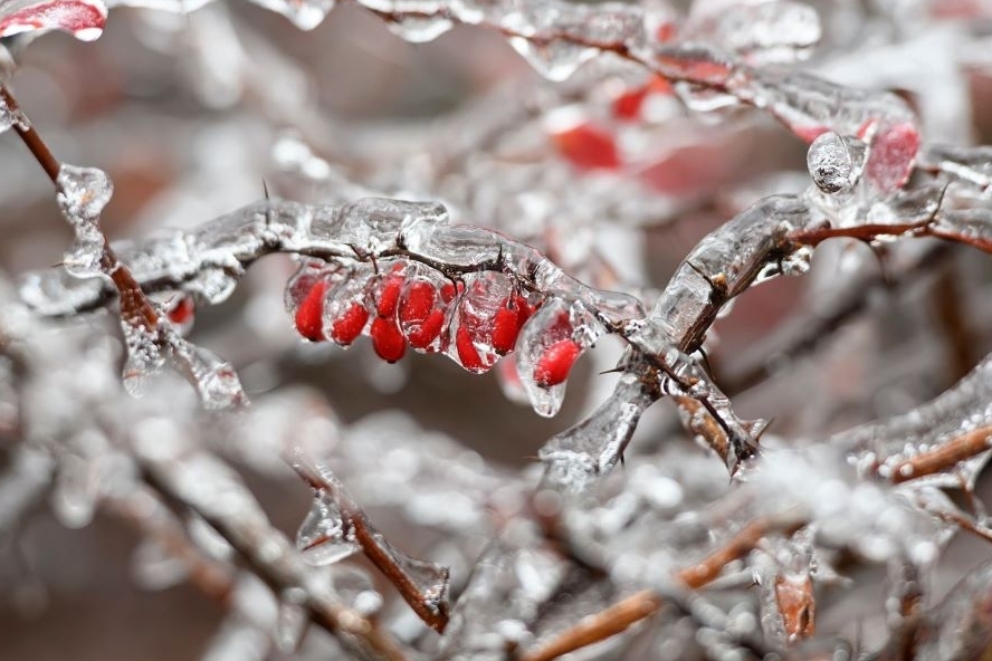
> What's the depth of the ice-covered stem at x=501, y=10 in this frame (metres)?
0.352
> What's the range from the camera to the brown twig at x=377, y=547 (metres)?
0.318
> Say the depth of the cluster of red berries at x=428, y=316. (Unit: metres)
0.316
> i need the depth for pixel x=488, y=313
(Unit: metres)
0.313
> pixel x=655, y=487 or pixel x=503, y=256 nearer to camera
pixel x=503, y=256
> Tell me if pixel x=504, y=317 is beyond 0.7 m from the camera.
No
> How far apart, point to point, are the brown twig at x=377, y=547 and the ice-covered stem at x=501, y=10 (metres)?
0.126
